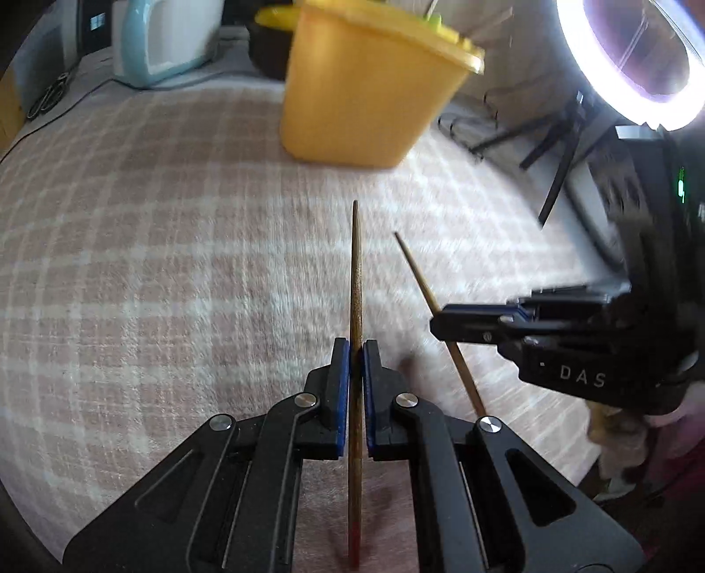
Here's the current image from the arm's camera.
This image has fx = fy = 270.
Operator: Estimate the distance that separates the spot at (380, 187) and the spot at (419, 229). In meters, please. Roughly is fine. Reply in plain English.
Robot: About 0.05 m, straight-line.
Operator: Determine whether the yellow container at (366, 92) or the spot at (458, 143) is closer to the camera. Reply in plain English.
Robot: The yellow container at (366, 92).
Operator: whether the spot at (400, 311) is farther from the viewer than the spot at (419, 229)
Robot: Nope.
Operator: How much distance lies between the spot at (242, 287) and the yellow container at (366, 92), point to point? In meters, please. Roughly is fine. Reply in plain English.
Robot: Estimated: 0.15 m.
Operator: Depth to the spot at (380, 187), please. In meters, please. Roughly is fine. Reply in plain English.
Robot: Its depth is about 0.23 m.
